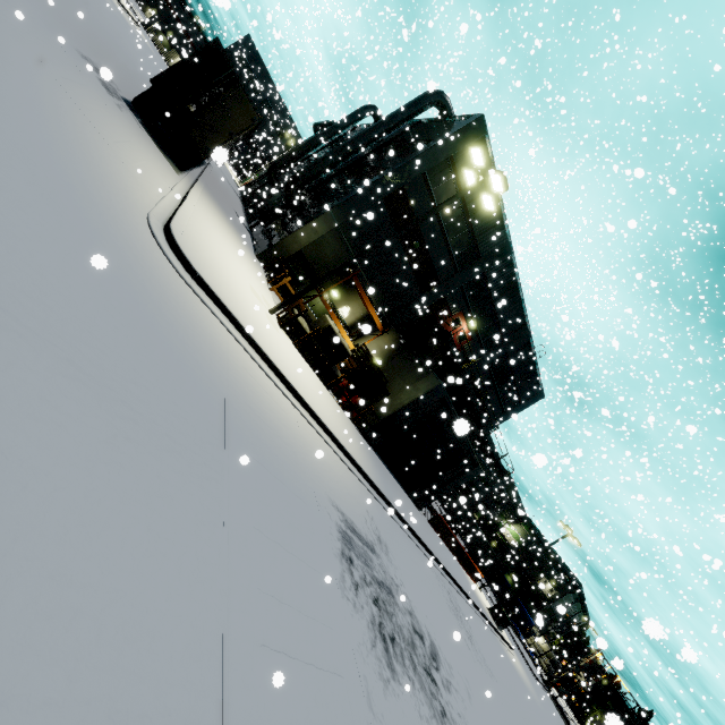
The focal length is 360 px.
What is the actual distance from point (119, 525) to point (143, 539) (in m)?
0.26

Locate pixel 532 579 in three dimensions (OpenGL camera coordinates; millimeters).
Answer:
(33363, -42452, -70938)

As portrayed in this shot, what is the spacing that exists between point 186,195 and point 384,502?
13.6 m

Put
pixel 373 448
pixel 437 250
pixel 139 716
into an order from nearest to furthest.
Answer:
pixel 139 716, pixel 373 448, pixel 437 250

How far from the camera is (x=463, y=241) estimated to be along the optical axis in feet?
79.2

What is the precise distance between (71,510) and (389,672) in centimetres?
609

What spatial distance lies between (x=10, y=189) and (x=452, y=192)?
2205cm

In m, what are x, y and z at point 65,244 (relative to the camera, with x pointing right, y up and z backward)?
(-3.74, 1.49, -4.56)

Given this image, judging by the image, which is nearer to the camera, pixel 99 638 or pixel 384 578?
pixel 99 638

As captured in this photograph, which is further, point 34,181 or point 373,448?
point 373,448

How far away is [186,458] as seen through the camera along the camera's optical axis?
4.36m

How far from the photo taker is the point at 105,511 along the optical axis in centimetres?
296

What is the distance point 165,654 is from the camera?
108 inches

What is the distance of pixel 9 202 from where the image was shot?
403cm

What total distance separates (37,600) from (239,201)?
36.2m

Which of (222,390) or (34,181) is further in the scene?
(222,390)

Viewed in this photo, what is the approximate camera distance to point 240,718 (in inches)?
119

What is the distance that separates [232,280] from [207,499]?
8.32 meters

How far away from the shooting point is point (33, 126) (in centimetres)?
559

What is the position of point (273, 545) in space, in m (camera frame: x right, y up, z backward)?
(-1.25, -2.56, -5.08)

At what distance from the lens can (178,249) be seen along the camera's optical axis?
8.07 metres

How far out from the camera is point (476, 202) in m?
22.8

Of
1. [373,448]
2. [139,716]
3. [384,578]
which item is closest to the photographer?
[139,716]
